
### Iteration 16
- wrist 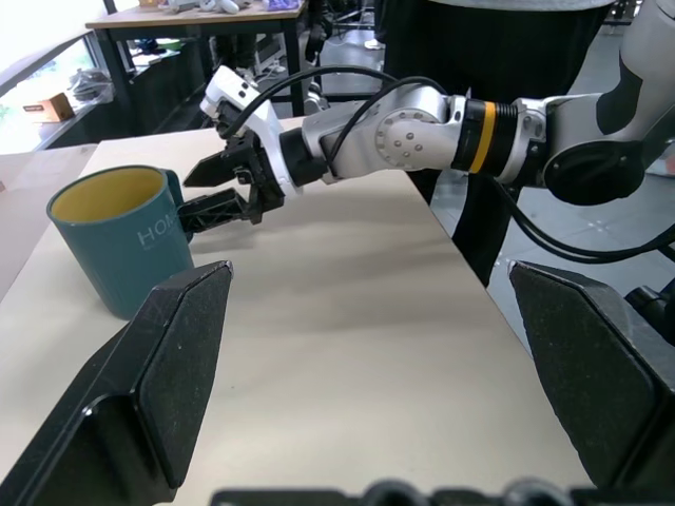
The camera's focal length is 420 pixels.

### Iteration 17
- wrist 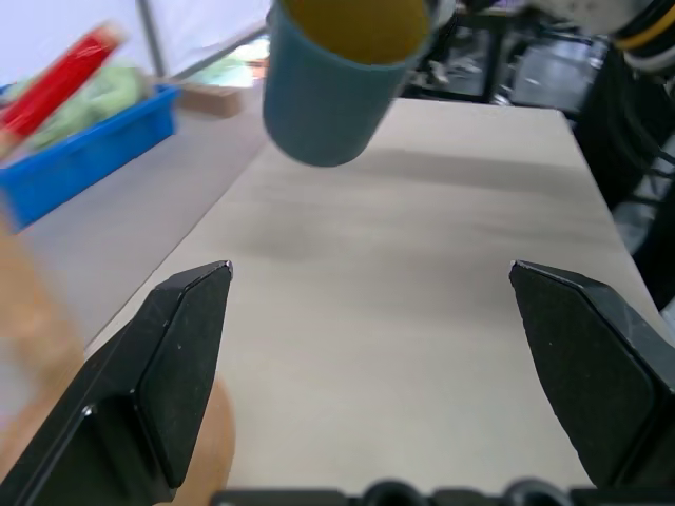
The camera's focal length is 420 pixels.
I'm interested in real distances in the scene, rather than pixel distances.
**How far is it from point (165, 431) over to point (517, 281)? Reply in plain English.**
The distance from point (165, 431) to point (517, 281) is 8.1 cm.

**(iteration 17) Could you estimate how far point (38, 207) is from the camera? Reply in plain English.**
Point (38, 207) appears at a camera distance of 41.1 cm.

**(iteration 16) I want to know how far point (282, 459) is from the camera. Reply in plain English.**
The z-distance from the camera to point (282, 459) is 22.7 cm.

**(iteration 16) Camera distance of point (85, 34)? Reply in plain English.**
Seen from the camera, point (85, 34) lies at a depth of 139.0 cm.

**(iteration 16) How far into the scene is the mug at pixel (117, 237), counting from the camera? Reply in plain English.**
The mug at pixel (117, 237) sits 26.8 cm from the camera.

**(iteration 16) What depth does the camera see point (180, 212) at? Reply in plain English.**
The range from the camera to point (180, 212) is 34.2 cm.

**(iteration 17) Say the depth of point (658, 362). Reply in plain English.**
Relative to the camera, point (658, 362) sits at a depth of 6.1 cm.

